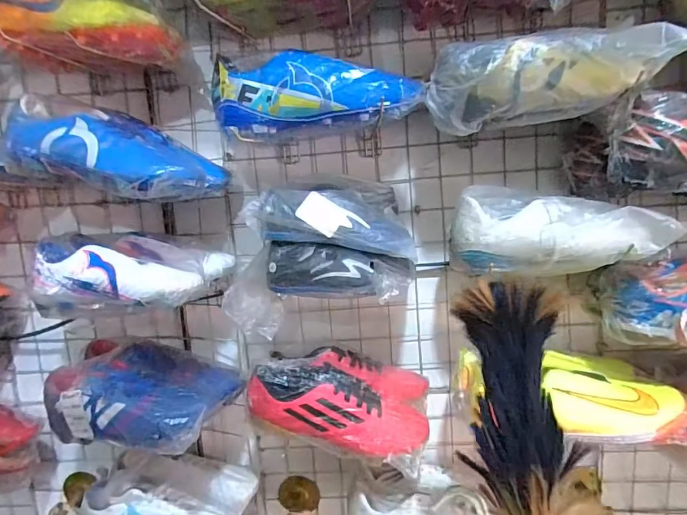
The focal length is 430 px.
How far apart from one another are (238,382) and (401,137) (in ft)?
1.487

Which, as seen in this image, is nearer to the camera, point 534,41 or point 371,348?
point 534,41

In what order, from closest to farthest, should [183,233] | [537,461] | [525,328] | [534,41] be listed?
[537,461] → [525,328] → [534,41] → [183,233]

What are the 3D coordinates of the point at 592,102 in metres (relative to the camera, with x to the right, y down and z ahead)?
(0.292, -0.182, 0.506)

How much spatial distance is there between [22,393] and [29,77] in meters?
0.560

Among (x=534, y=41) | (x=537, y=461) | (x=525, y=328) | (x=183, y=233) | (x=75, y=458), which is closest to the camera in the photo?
(x=537, y=461)

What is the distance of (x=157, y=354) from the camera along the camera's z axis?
0.659 m

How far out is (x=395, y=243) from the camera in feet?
1.804

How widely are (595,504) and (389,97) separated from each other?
769 mm

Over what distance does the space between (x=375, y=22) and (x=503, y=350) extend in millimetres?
530

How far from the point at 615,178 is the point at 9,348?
3.293 feet

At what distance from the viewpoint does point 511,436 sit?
322mm

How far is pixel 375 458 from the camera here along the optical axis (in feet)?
1.860

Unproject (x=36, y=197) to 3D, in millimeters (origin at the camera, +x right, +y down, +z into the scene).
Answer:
(-520, -102, 731)

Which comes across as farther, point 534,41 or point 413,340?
point 413,340

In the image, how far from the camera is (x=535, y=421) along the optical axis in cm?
31.5

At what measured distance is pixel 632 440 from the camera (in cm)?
52.5

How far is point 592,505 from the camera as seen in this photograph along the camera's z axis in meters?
0.757

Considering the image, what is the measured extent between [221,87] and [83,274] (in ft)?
0.979

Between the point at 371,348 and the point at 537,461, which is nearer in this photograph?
the point at 537,461

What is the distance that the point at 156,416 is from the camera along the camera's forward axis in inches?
20.96

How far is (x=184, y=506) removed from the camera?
0.632 meters

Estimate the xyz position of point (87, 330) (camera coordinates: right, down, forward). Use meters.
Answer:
(-0.459, 0.132, 0.773)
